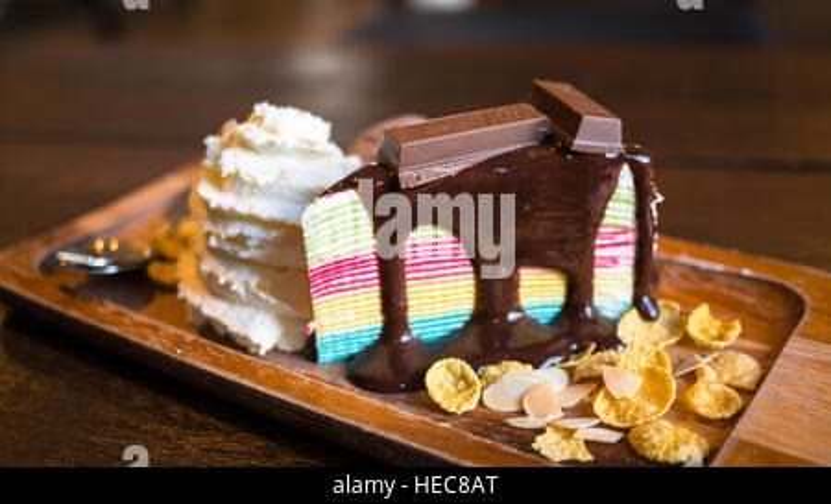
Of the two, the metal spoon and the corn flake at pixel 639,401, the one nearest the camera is the corn flake.
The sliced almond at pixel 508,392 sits 37 centimeters from the camera.
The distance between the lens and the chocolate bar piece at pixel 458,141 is 36 centimeters.
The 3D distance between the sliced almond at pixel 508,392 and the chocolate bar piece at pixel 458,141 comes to 7 centimeters.
